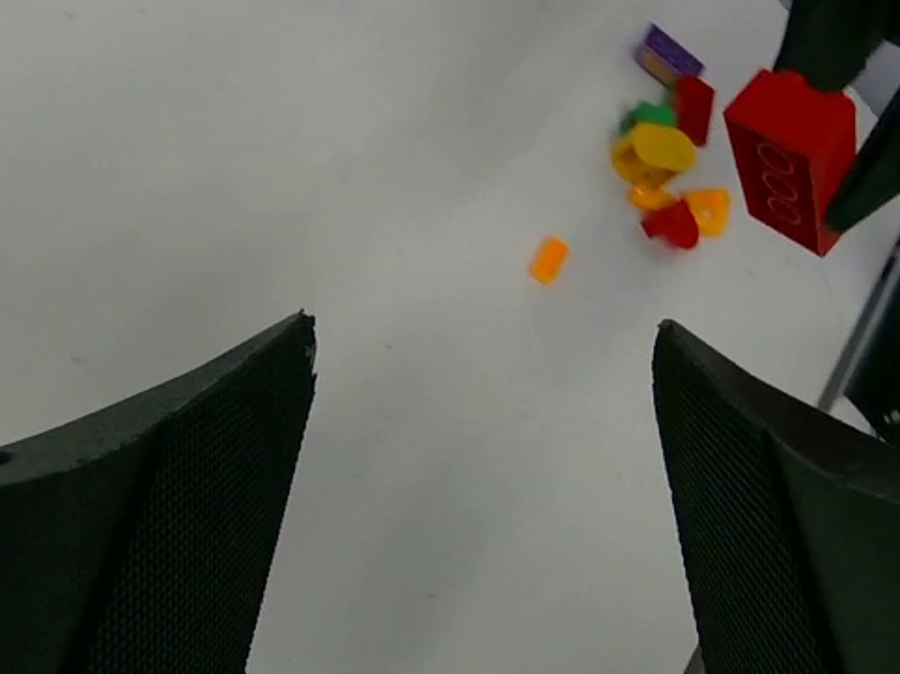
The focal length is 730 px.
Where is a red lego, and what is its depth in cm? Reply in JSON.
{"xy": [792, 133], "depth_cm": 20.2}
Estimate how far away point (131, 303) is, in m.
0.385
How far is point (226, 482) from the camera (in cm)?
10.5
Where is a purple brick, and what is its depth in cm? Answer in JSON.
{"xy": [667, 62], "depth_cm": 62.9}
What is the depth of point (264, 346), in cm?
12.4
